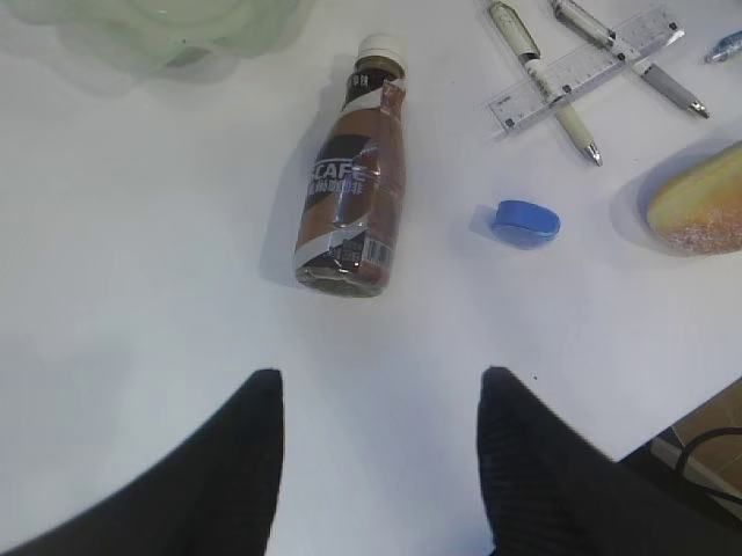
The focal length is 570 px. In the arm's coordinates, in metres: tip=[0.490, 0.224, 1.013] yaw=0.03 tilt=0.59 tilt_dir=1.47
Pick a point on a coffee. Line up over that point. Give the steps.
Coffee: at (353, 184)
Spot straight below the gripper: (341, 390)
Error right in the picture ≈ 0.002 m
Error up in the picture ≈ 0.115 m
Picture right, in the arm's axes = (cos(yaw), sin(yaw)) = (cos(0.03), sin(0.03)) = (1.000, 0.030)
Picture up, in the arm's axes = (-sin(yaw), cos(yaw)) = (-0.030, 1.000)
Move = error right × picture right + error up × picture up = 0.002 × (1.000, 0.030) + 0.115 × (-0.030, 1.000) = (-0.001, 0.115) m
Target = tip + move = (0.490, 0.224) + (-0.001, 0.115) = (0.489, 0.339) m
Distance to move = √((-0.001)² + 0.115²) = 0.115 m
Lined up before the move (within 0.02 m)? 0.115 ≥ 0.02, so no
